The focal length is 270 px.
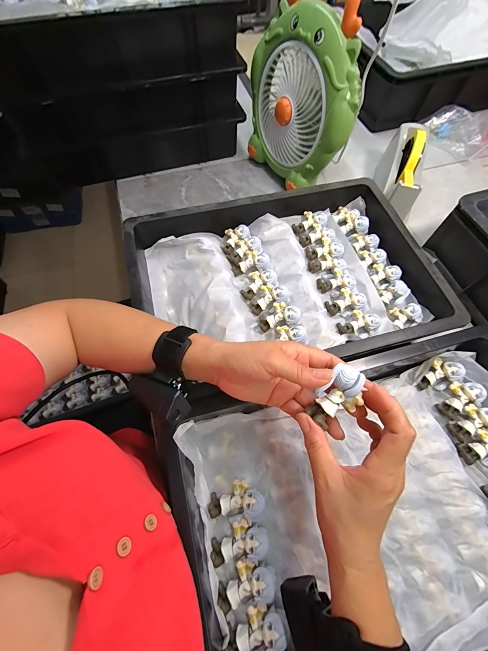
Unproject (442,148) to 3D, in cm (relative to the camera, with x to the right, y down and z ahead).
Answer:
(47.4, -42.4, 65.1)

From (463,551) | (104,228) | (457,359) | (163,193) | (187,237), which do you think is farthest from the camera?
(104,228)

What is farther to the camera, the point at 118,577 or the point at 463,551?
the point at 463,551

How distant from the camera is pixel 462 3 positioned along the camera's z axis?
71.7 centimetres

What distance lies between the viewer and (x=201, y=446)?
355mm

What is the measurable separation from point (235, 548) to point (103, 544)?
0.161m

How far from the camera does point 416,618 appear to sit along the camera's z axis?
0.948 feet

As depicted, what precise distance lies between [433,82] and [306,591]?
93.4 cm

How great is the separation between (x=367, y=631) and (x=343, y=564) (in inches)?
1.58

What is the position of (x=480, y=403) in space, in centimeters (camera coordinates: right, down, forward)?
(31.7, 10.5, 36.5)

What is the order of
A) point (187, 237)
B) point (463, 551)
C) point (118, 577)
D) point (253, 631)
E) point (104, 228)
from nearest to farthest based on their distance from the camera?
1. point (118, 577)
2. point (253, 631)
3. point (463, 551)
4. point (187, 237)
5. point (104, 228)

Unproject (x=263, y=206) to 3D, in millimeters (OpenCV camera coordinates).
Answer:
(34, -204, 467)

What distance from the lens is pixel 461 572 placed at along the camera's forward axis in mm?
308

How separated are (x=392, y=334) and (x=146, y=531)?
344 mm

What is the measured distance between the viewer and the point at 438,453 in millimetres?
353

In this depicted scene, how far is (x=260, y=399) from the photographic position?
283 millimetres

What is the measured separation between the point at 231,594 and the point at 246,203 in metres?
0.515

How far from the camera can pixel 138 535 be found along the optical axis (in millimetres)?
216

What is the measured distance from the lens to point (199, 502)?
31.8 cm

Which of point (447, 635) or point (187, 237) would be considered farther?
point (187, 237)

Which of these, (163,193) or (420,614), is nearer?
(420,614)

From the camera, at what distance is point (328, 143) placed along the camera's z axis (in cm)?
46.0

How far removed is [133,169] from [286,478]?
705mm
